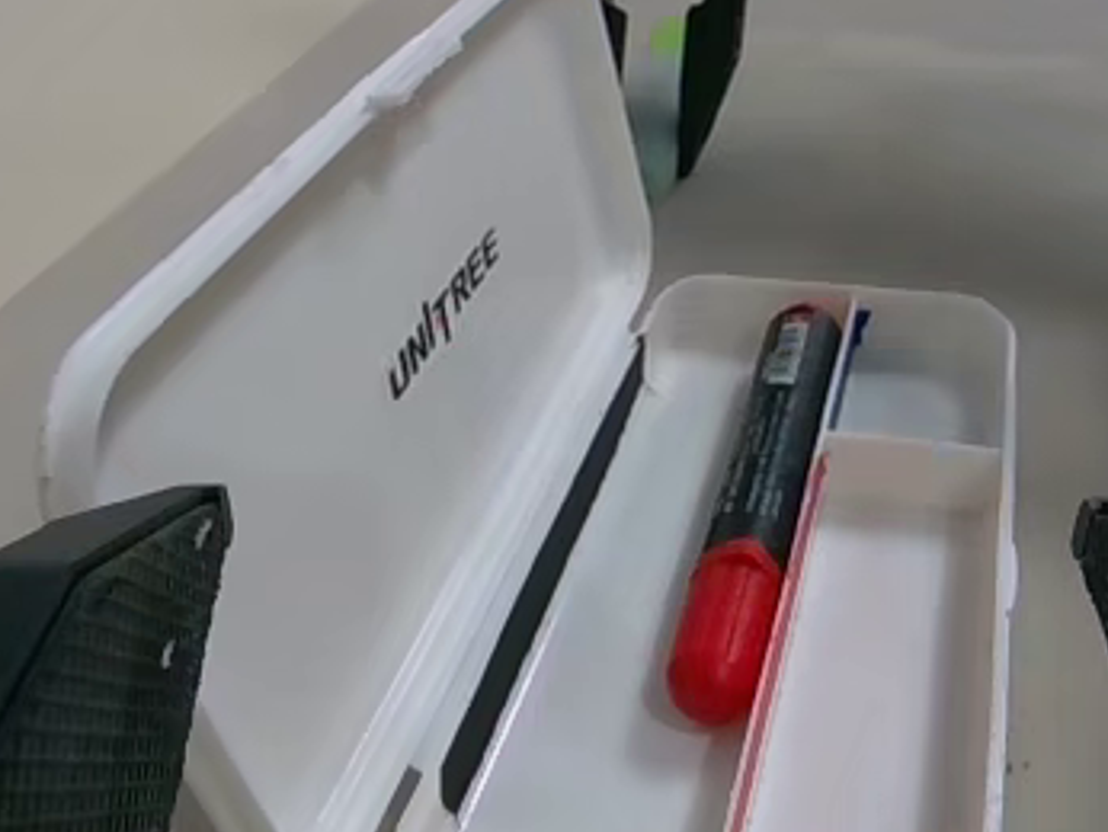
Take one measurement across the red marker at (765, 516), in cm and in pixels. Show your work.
Actual size ≈ 1.5 cm
Edges: (719, 504), (797, 525)
Size in pixels = √((797 - 719)² + (525 - 504)²) = 81 px
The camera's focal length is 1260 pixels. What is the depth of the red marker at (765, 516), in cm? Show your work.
Distance from the camera = focal length · actual size / size in pixels = 1260 · 1.5 / 81 = 23.3 cm
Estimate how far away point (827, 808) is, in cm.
18.9
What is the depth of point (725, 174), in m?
0.358
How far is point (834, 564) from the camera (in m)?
0.230
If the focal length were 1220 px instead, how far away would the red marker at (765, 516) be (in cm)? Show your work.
Distance from the camera = focal length · actual size / size in pixels = 1220 · 1.5 / 81 = 22.6 cm
